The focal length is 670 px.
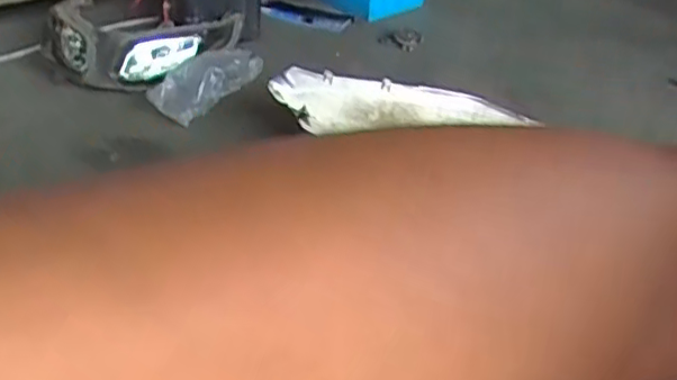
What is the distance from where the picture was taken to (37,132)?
3.444 ft

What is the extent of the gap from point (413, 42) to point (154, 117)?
0.667 m

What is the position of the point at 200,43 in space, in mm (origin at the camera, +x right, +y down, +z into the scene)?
(-274, -292, 1328)

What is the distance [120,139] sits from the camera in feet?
3.923

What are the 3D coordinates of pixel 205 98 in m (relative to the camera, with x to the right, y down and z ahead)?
(-0.235, -0.162, 1.179)

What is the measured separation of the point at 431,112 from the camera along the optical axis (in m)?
1.167

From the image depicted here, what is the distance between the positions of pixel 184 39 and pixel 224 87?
0.654 ft

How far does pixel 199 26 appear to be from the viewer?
1277 mm

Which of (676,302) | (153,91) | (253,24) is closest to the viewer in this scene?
(676,302)

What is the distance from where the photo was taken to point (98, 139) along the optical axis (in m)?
1.081

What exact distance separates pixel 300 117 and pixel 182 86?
0.253m

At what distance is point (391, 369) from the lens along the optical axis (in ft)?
0.357

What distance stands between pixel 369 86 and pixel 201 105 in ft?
0.970

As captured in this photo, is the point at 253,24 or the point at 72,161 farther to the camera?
the point at 253,24

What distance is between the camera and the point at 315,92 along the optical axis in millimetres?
1099

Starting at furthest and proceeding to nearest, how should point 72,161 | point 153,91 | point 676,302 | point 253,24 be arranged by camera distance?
point 253,24 > point 153,91 > point 72,161 > point 676,302

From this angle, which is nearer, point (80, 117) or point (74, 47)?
point (80, 117)

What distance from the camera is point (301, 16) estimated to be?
1.682 metres

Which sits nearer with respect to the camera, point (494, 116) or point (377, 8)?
point (494, 116)

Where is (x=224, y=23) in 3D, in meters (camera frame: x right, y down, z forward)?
(-0.240, -0.350, 1.402)

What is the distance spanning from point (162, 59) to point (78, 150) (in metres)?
0.360

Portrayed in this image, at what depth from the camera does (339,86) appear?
3.609 feet

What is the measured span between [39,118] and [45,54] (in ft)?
0.989
